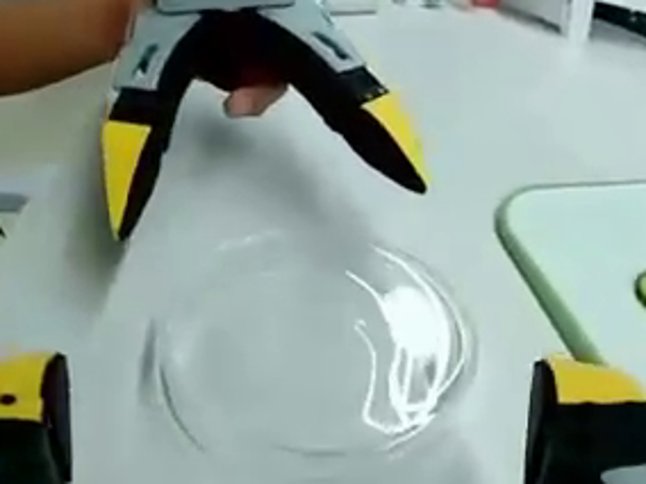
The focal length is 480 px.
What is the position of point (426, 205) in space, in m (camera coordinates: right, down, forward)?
(0.057, -0.019, 0.260)

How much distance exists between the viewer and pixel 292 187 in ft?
0.866

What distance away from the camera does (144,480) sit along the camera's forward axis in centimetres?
12.3

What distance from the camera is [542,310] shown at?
0.646ft

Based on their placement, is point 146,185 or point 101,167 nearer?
point 146,185

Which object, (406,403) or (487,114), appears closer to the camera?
(406,403)

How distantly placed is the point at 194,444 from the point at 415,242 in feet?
0.468

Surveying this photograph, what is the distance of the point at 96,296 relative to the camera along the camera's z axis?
0.589 feet

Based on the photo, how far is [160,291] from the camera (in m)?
0.188

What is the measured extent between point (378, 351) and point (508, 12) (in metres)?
1.062

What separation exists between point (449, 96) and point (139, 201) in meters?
0.323

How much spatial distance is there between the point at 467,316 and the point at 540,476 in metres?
0.118

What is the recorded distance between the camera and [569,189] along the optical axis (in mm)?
276

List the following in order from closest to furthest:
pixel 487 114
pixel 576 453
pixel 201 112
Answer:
1. pixel 576 453
2. pixel 201 112
3. pixel 487 114

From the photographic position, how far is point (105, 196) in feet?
0.780

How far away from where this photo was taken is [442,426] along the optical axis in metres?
0.150

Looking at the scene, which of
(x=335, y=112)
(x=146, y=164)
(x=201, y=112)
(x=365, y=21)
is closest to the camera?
(x=146, y=164)

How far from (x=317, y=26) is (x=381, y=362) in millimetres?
169

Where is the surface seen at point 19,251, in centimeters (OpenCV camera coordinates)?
(-13.9, 1.1, 19.1)

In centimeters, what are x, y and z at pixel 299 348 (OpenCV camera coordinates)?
(-0.8, 4.0, 17.3)

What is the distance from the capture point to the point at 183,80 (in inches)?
8.69

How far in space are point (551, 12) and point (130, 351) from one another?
97.6 cm

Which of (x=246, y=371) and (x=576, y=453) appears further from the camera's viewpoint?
(x=246, y=371)
